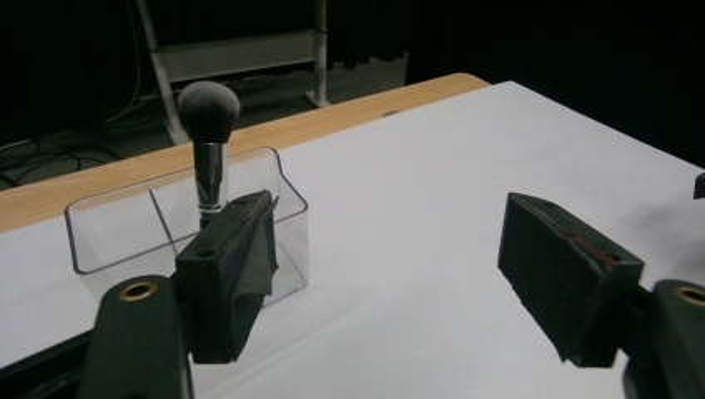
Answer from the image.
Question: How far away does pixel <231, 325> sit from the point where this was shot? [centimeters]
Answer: 7.2 cm

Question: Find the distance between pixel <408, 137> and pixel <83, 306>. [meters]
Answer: 0.385 m

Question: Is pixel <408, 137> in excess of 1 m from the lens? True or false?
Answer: False

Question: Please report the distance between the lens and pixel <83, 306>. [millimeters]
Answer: 265 mm

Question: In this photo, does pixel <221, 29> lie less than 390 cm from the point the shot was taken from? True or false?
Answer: True

